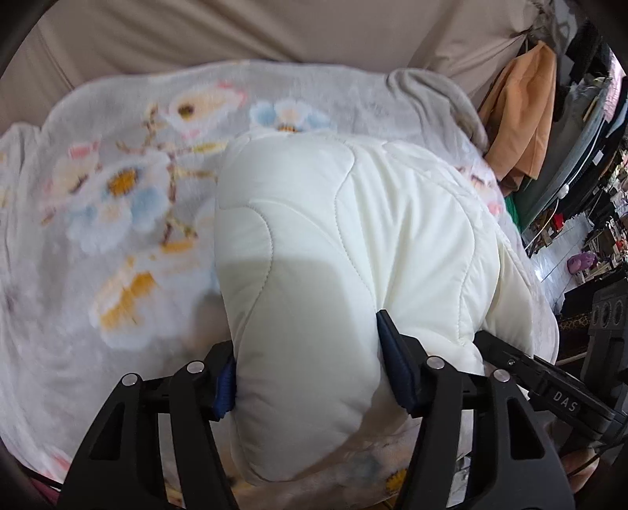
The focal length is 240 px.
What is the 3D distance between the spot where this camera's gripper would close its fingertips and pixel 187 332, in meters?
0.185

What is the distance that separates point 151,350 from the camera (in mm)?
217

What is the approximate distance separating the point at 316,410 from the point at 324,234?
0.074 meters

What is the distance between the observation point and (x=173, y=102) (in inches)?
14.44

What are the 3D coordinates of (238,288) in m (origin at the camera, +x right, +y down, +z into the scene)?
(-0.032, 0.014, 0.101)

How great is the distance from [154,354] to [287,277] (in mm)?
234

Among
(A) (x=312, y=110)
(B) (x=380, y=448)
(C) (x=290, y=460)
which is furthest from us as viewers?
(A) (x=312, y=110)

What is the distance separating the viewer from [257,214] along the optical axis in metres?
0.110

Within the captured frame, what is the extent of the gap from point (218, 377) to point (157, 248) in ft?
0.885

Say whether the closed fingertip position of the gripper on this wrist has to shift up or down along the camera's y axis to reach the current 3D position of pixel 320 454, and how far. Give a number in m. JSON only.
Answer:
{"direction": "down", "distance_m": 0.043}

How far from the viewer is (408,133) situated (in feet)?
1.573

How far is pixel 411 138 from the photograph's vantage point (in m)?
0.477

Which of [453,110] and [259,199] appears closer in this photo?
[259,199]

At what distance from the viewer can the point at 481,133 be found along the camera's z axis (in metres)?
0.528

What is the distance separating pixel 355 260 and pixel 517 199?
1025 millimetres

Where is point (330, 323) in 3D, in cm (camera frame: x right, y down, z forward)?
(0.7, 2.6, 8.9)

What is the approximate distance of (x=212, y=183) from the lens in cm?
33.4

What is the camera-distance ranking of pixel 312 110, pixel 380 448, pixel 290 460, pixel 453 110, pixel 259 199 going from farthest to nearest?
pixel 453 110, pixel 312 110, pixel 380 448, pixel 259 199, pixel 290 460

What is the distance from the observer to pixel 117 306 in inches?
8.87

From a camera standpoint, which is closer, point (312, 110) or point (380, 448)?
point (380, 448)

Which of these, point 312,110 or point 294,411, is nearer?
point 294,411

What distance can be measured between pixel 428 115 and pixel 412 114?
0.049 metres

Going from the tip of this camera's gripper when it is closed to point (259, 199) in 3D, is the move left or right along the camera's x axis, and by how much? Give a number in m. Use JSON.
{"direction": "left", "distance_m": 0.025}

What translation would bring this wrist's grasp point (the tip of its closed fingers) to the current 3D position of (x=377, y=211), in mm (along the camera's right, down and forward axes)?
(37, -60, 1)

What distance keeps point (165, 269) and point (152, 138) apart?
28.1 cm

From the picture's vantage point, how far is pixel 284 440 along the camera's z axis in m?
0.070

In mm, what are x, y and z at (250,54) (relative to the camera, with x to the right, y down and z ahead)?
(-156, -501, 430)
